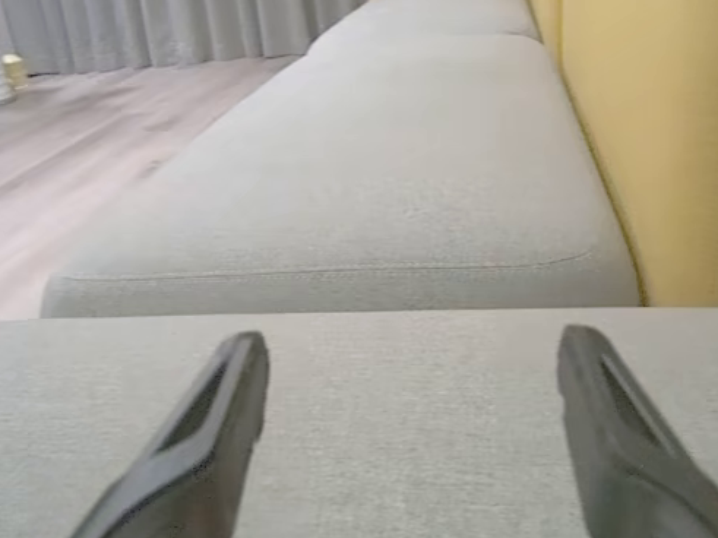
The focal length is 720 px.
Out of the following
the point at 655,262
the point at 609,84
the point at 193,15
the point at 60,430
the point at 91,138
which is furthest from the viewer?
the point at 193,15

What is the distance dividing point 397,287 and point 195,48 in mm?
3675

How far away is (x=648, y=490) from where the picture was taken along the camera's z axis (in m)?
0.076

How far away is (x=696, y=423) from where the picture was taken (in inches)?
12.50

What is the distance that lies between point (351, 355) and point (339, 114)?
0.611m

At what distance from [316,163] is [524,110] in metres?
0.320

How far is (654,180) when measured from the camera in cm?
60.9

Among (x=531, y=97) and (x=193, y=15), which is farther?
(x=193, y=15)

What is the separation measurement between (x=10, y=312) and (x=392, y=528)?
1322 mm

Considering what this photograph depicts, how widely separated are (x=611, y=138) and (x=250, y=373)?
76.0 cm

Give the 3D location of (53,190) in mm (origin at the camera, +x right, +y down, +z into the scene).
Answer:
(-869, -221, 2115)

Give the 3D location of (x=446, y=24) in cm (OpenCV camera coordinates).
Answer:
(21.6, -59.9, 177.2)

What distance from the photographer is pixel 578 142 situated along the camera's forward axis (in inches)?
34.35

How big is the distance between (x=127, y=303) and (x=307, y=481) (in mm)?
402

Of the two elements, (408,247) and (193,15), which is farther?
(193,15)

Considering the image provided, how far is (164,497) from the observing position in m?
0.080

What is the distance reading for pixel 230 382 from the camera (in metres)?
0.099

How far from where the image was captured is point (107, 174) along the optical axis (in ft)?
7.209

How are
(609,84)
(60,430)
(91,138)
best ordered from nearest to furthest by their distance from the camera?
(60,430) → (609,84) → (91,138)

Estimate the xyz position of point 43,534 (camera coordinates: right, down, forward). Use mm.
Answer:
(-131, 111, 303)

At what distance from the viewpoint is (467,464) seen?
0.309 m

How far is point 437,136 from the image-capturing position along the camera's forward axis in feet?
2.772

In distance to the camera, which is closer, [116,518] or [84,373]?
[116,518]
